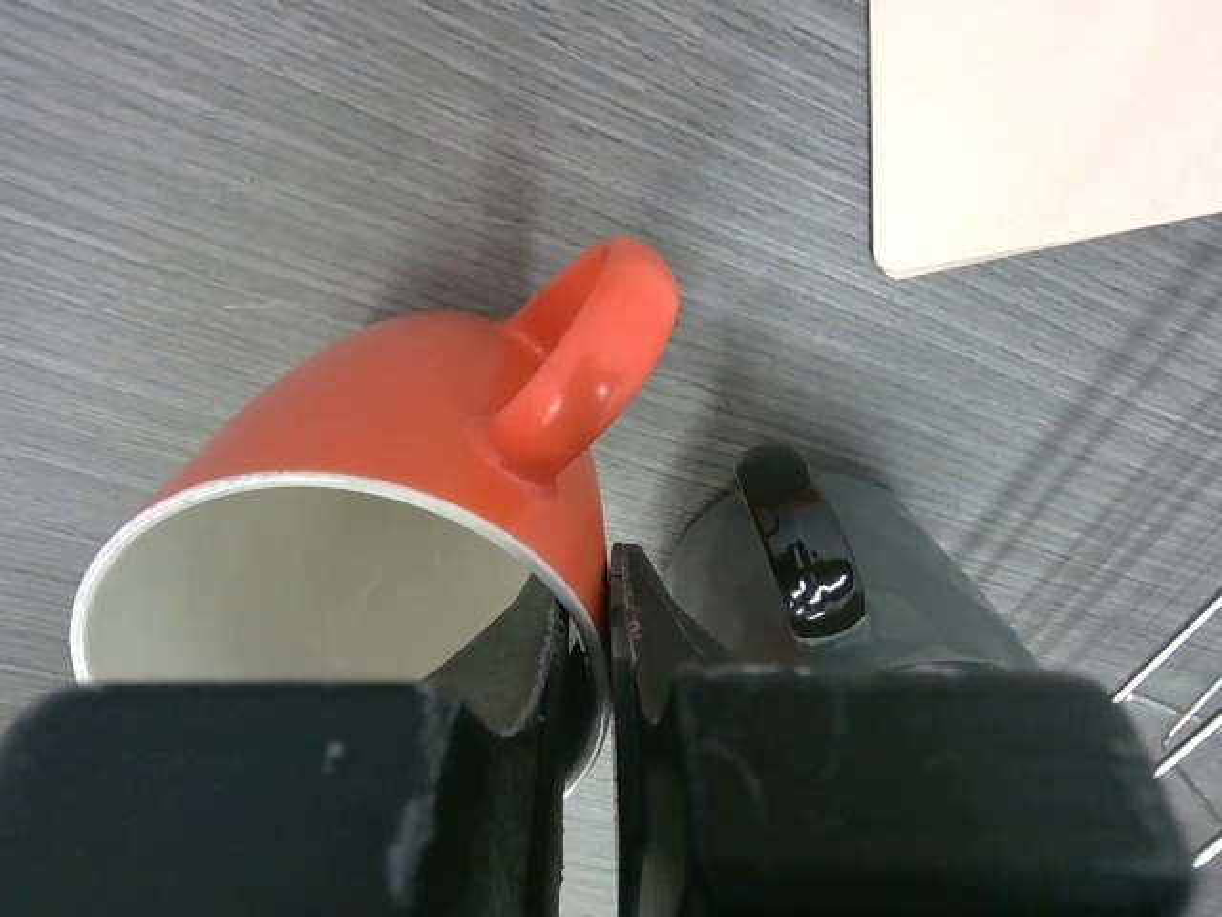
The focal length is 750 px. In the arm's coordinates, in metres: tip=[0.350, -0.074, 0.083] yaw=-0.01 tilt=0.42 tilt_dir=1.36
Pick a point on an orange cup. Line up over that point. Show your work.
Orange cup: at (363, 520)
Where the gripper would land: (595, 554)
Error right in the picture ~ -0.053 m
Error up in the picture ~ -0.011 m (measured in the arm's xy plane; from this camera angle, the point appears above the landing spot)
Picture right, in the arm's axes = (cos(yaw), sin(yaw)) = (cos(-0.01), sin(-0.01)) = (1.000, -0.010)
Picture up, in the arm's axes = (-sin(yaw), cos(yaw)) = (0.010, 1.000)
Move = error right * picture right + error up * picture up = -0.053 * (1.000, -0.010) + (-0.011) * (0.010, 1.000) = (-0.053, -0.010) m
New position = tip + move = (0.350, -0.074) + (-0.053, -0.010) = (0.297, -0.084) m
Length of the move = sqrt((-0.053)**2 + (-0.010)**2) = 0.054 m
Already lined up (within 0.02 m)? 0.054 >= 0.02, so no
